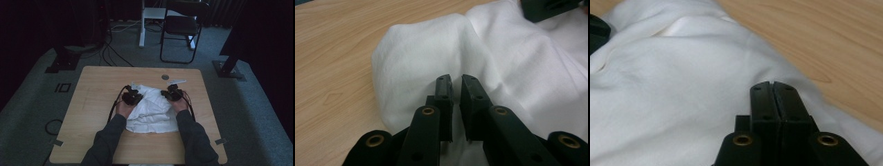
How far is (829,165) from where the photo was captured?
0.06 m

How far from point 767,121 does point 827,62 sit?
0.464 ft

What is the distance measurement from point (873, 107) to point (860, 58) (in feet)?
0.15

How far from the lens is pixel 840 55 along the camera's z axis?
0.661ft

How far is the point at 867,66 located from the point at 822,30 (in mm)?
53

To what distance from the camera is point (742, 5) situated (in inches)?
10.03

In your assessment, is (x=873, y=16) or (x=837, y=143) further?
(x=873, y=16)

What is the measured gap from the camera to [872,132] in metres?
0.16

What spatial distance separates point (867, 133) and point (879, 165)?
0.02 metres

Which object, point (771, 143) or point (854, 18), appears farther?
point (854, 18)

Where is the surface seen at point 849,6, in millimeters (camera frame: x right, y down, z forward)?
(111, -76, 233)

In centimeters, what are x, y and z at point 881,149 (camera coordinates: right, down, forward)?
(9.4, 4.3, 14.8)

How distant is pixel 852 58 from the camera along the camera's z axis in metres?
0.20

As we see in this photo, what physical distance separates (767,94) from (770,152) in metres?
0.03

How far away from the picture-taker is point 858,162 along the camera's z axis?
6.1 centimetres

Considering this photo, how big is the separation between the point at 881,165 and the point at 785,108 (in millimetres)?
97

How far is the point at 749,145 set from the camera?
7.0 cm

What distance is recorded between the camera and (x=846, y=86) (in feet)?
0.61

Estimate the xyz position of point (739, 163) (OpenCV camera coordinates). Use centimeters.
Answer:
(0.1, 2.2, 6.3)

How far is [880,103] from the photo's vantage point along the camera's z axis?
172 millimetres
